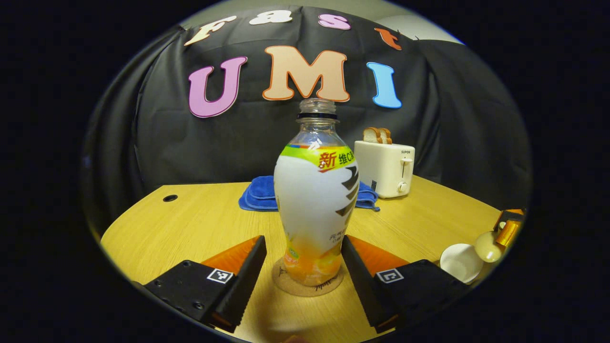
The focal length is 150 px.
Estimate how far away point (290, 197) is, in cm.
9.3
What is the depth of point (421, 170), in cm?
72.7
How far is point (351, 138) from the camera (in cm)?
61.2
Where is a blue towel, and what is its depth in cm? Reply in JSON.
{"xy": [257, 200], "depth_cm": 34.7}
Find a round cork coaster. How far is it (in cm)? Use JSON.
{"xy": [287, 284], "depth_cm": 12.5}
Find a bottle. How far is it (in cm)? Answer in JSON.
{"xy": [316, 177], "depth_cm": 8.6}
